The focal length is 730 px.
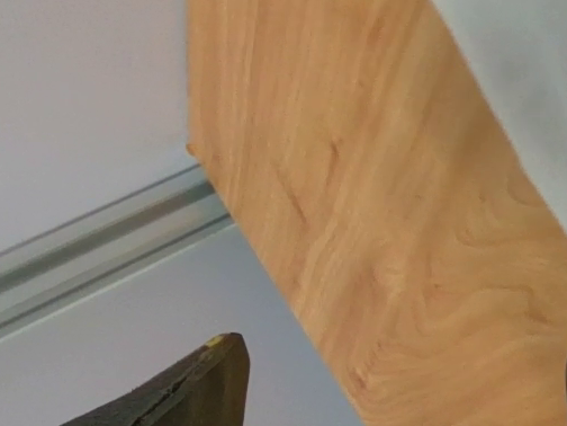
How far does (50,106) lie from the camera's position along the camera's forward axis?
0.308 meters

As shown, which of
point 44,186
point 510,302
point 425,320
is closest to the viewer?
point 510,302

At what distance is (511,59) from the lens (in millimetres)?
133

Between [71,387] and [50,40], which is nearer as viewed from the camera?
[50,40]

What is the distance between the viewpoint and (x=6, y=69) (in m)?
0.277

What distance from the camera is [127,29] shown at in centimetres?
29.1

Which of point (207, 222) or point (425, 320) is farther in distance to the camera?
point (207, 222)

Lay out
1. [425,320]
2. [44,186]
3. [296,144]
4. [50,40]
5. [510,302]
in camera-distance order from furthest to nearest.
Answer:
[44,186] > [50,40] > [296,144] > [425,320] > [510,302]

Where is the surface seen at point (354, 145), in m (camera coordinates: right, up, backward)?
(0.021, 0.019, -0.213)

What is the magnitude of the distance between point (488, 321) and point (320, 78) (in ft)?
0.276

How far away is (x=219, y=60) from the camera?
0.936ft

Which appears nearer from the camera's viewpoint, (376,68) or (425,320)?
(376,68)

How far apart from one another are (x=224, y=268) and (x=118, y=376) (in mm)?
82

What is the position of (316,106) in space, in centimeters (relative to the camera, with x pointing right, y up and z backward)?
(1.1, 3.2, -22.5)

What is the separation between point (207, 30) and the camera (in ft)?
0.917

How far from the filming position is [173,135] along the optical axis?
0.380 meters

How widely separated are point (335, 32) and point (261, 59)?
59mm

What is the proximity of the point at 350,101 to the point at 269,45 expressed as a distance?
4.5 cm

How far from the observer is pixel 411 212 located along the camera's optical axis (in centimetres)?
20.1

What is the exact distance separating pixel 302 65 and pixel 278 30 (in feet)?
0.042

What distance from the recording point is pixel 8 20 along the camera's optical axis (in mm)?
257

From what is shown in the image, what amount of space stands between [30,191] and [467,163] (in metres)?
0.247

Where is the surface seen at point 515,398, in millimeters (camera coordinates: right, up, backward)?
(64, -51, -193)
